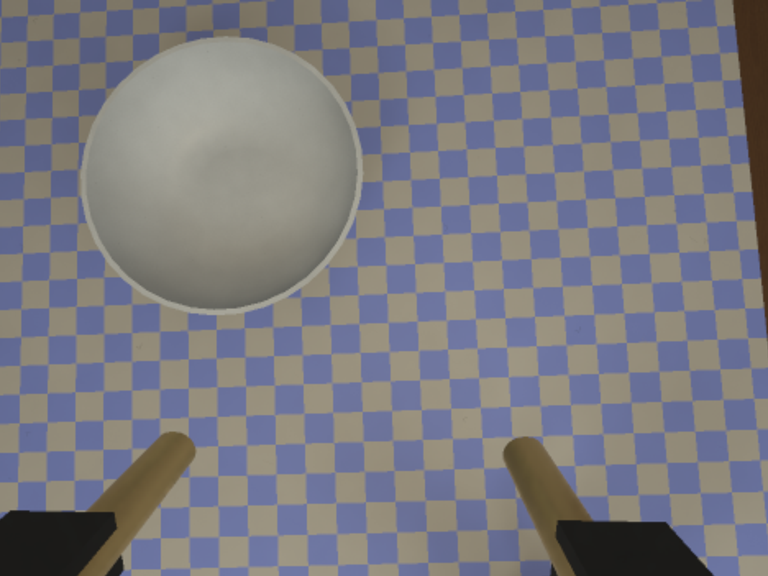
Question: Is point x=127, y=288 further left than the gripper is? Format: JSON
Answer: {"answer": true}

Question: Is the bowl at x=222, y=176 further left than the gripper is? Format: JSON
Answer: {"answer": true}

Question: Is point x=424, y=250 further left than the gripper is? Format: JSON
Answer: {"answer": false}

Question: Checking: how far is the bowl from my camera right now (cm)? Format: JSON
Answer: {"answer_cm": 26.3}

Question: gripper pushed 10 cm where it points... still short of point x=424, y=250? Format: JSON
Answer: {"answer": true}

Question: How far ahead, along the approach direction, is point x=127, y=288 from the gripper fingers (cm)? Format: JSON
Answer: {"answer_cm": 14.5}

